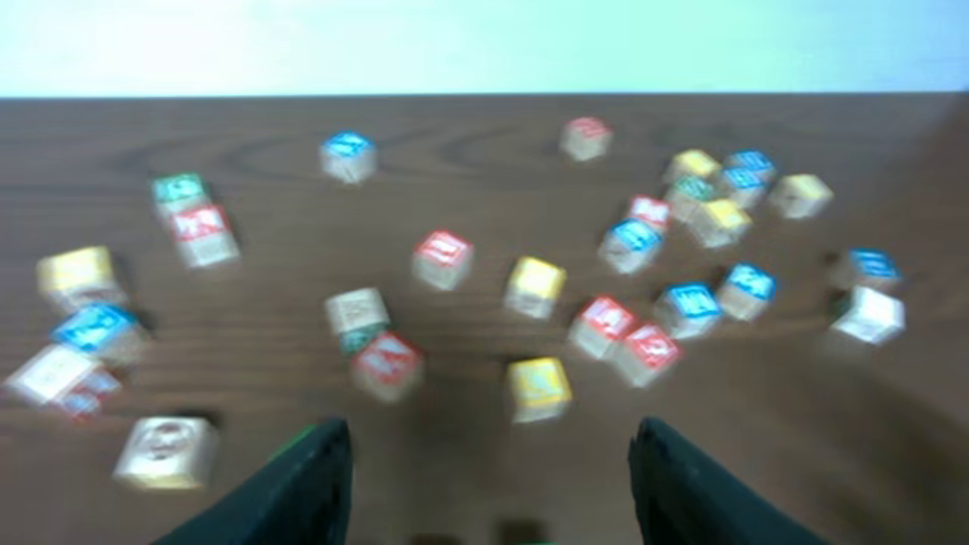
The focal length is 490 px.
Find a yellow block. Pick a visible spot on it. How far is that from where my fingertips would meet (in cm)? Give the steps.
Where the fingertips would meet: pixel (483, 447), depth ~ 9.5 cm
Yellow block: pixel (539, 380), depth ~ 31.7 cm
Ahead = object depth - fingertip depth = 31.7 - 9.5 = 22.2 cm
Right of the fingertips ~ 3.4 cm
Down from the fingertips ~ 3.5 cm
Total distance = sqrt(ahead**2 + right**2 + down**2) = sqrt(22.2**2 + 3.4**2 + 3.5**2) = 22.7 cm
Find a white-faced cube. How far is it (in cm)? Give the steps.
Pixel: (869, 312)
Opposite edges: (861, 340), (880, 292)
Size in the image = sqrt((880 - 861)**2 + (340 - 292)**2) = 52 px
Real size ~ 4.2 cm
Depth = focal length * real size / size in the image = 490 * 4.2 / 52 = 39.6 cm
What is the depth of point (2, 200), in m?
0.391
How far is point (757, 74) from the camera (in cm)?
62.7
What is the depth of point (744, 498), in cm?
6.4
